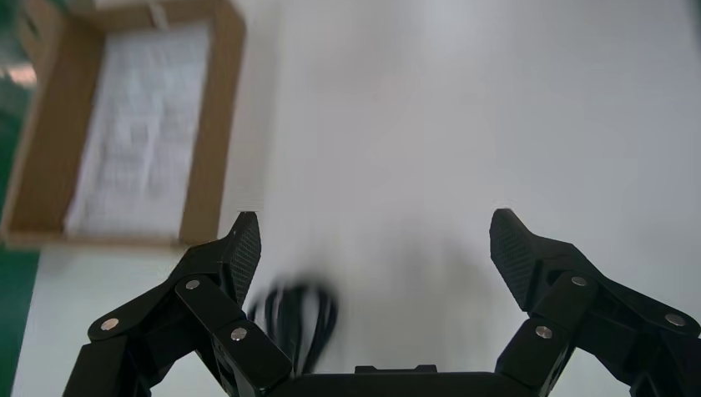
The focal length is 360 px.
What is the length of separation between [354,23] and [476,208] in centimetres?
21.1

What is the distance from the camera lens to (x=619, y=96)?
0.294 metres

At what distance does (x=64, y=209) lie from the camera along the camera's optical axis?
36.9cm

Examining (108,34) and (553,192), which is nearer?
(553,192)

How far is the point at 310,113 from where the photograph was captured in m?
0.337

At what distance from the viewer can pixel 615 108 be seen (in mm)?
293

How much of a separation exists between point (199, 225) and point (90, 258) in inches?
5.61

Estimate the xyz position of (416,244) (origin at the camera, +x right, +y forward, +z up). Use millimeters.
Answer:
(53, 293, -37)

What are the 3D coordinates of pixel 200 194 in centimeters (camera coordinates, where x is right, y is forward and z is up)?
(-13.0, 31.4, 0.3)

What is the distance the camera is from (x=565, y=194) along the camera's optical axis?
28.3cm

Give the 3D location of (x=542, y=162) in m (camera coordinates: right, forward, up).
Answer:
(0.155, 0.292, 0.029)

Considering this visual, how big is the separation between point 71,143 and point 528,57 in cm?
45.9

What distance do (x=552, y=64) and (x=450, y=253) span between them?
0.609 feet

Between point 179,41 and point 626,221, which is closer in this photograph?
point 626,221

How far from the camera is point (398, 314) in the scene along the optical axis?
282 millimetres

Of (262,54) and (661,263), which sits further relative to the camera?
(262,54)

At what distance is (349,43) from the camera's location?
1.143ft

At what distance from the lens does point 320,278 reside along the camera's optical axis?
298mm

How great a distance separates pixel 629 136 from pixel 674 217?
69 millimetres

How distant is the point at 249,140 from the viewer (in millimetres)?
340

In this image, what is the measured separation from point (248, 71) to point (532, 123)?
266 mm
